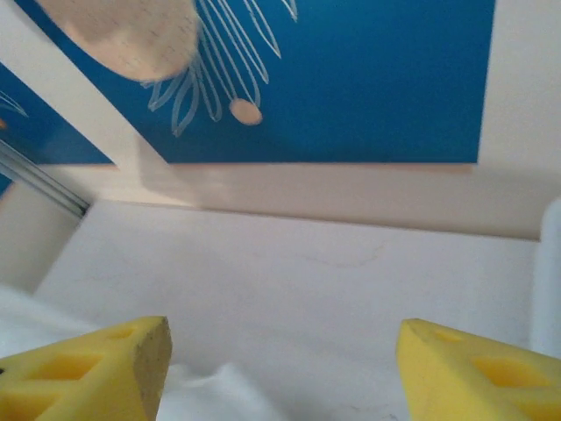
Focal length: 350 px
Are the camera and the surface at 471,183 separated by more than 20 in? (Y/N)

N

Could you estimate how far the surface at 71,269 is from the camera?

approx. 27 in

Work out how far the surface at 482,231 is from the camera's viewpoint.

approx. 17 in

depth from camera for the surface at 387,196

approx. 17 in

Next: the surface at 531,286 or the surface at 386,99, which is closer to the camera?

the surface at 386,99

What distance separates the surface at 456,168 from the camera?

approx. 14 in

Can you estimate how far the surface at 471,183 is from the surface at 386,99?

approx. 5 in

